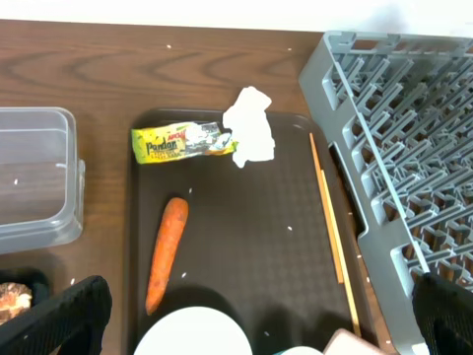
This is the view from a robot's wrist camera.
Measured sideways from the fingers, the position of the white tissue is 0.026 metres to the left.
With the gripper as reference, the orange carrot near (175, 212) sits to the left.
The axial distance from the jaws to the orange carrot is 0.261 metres.
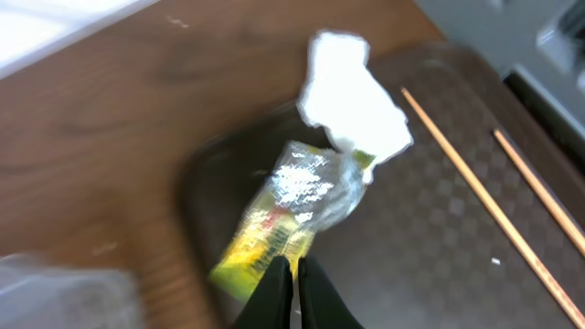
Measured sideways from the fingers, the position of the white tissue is 0.044 metres to the right.
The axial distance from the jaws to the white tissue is 0.180 metres.
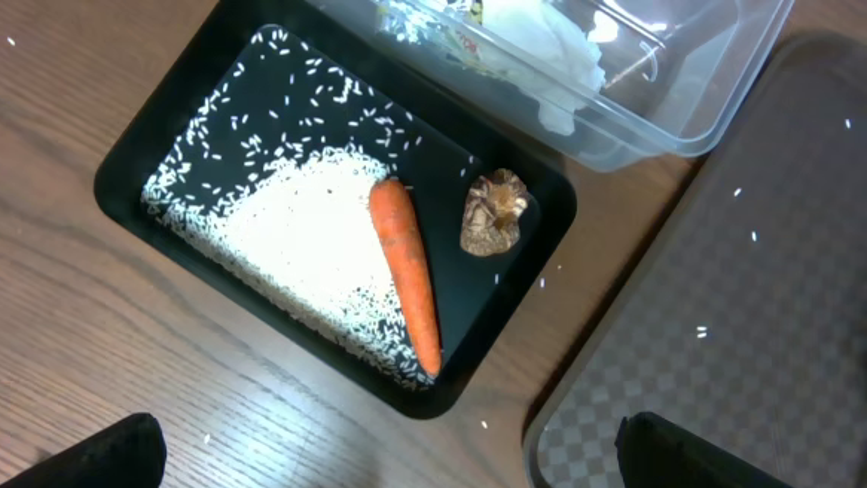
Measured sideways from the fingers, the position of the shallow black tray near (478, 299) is 0.060 metres to the right.
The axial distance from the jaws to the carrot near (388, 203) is 0.241 metres.
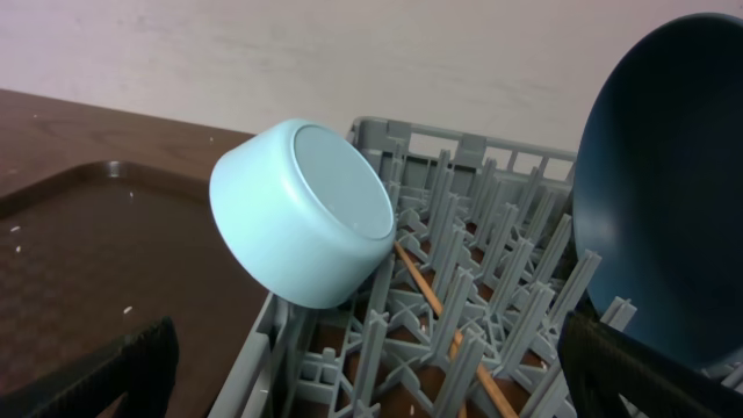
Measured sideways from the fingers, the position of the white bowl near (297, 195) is 0.034 metres to the left.
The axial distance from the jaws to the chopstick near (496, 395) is 0.094 metres.
